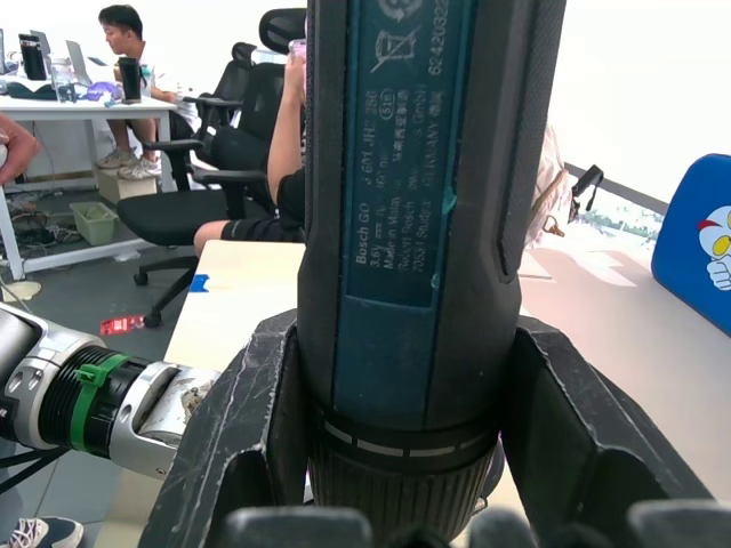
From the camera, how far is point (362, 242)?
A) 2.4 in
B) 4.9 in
A
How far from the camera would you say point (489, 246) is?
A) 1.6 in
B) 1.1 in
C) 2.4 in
C
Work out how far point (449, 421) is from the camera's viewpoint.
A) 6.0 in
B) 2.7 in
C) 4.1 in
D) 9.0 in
B
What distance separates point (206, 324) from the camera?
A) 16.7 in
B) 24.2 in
A
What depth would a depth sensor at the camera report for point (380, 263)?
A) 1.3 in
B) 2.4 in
B
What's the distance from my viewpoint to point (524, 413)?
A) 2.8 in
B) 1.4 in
A
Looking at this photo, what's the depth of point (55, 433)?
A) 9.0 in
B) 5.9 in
A
